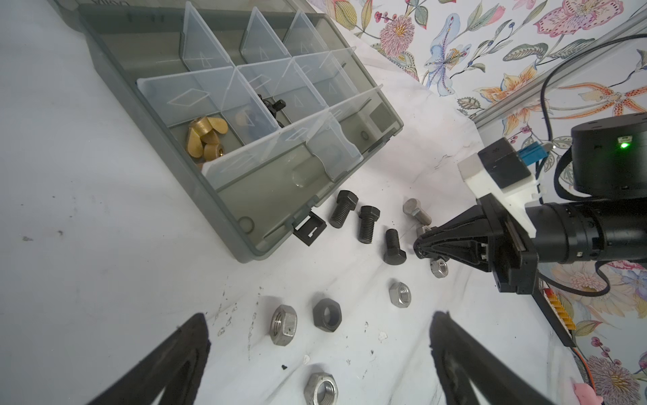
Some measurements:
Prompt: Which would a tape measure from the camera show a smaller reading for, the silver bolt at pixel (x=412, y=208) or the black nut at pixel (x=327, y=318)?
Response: the black nut

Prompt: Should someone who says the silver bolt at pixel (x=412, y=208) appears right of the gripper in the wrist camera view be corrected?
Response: no

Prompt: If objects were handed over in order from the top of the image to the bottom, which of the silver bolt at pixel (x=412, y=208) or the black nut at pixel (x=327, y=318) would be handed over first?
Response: the silver bolt

